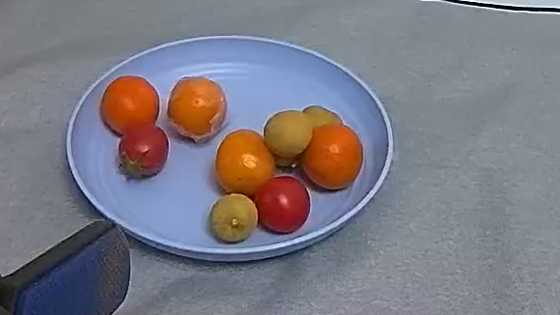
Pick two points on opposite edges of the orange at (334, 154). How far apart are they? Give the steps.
Physical size: about 3.9 cm
Edge pixels: (319, 186), (348, 126)
Size in the image = sqrt((348 - 319)^2 + (186 - 126)^2) = 67 px
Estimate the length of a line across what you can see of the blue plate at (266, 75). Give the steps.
Physical size: about 19.6 cm
Edge pixels: (67, 148), (392, 148)
Size in the image = 392 - 67 = 325 px
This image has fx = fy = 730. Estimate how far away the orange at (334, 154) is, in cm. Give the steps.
Depth = focal length * physical size / size in the image = 730 * 3.9 / 67 = 42.5 cm
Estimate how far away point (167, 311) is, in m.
0.339
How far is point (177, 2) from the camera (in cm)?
58.3
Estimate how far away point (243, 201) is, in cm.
38.1
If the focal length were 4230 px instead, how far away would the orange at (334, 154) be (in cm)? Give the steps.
Depth = focal length * physical size / size in the image = 4230 * 3.9 / 67 = 246.2 cm
